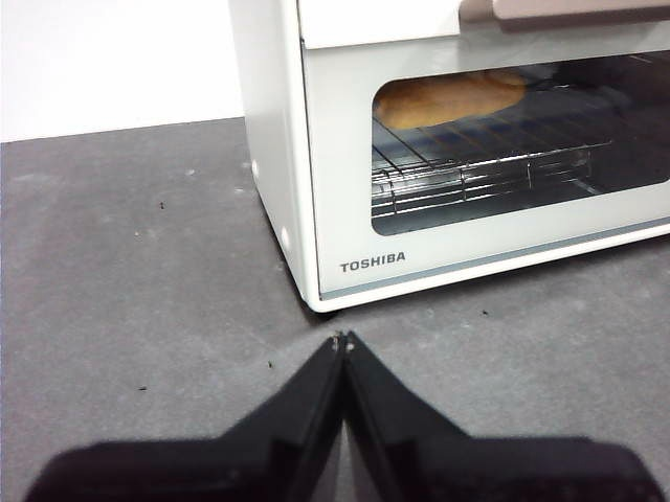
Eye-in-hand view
The picture puts point (106,211) at a depth of 46.2 centimetres.
Measured from the camera, point (483,423) is 25.0 centimetres away.
Looking at point (53,197) and point (12,404), the camera sits closer to point (12,404).
Looking through the camera, point (286,95) is about 21.5 centimetres away.
Looking at point (631,482) and point (488,428), what sits nearer the lens is point (631,482).
A string stretched from point (488,428) to point (106,211) would measure 39.4 centimetres.
Point (53,197) lies at a distance from point (483,423) of about 46.6 centimetres.
